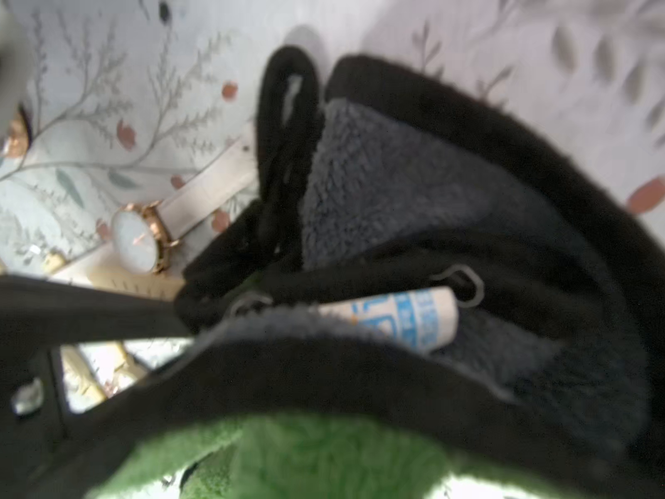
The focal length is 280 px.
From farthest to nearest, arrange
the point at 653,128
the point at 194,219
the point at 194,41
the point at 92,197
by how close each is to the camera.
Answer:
the point at 92,197, the point at 194,219, the point at 194,41, the point at 653,128

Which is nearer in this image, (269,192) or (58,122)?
(269,192)

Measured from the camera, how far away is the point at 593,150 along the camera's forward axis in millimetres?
68

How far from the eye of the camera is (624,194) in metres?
0.07

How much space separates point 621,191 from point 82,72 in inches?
7.80

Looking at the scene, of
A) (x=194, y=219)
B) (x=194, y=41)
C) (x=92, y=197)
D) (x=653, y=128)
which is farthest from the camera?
(x=92, y=197)

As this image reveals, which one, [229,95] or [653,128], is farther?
[229,95]

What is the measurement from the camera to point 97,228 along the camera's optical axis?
0.15 m

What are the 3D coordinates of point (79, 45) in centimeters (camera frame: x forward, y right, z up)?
(11.8, -10.5, 7.9)

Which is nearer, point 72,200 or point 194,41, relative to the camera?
point 194,41

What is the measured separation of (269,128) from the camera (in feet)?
0.31

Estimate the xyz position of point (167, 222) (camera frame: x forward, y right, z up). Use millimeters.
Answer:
(130, -75, 12)

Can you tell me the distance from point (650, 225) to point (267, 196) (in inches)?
4.33

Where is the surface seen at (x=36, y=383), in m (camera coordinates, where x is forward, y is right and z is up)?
(0.076, -0.077, -0.032)

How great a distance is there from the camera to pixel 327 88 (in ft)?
0.28

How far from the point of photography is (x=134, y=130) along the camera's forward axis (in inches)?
4.77

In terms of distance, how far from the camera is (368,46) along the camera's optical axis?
80 mm

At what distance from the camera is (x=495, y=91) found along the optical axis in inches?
2.84

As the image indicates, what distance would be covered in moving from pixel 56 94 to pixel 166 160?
6.6 cm

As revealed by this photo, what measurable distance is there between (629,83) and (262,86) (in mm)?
99

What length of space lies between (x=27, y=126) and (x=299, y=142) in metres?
0.16

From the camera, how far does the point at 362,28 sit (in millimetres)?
79

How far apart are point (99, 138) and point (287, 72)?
101mm
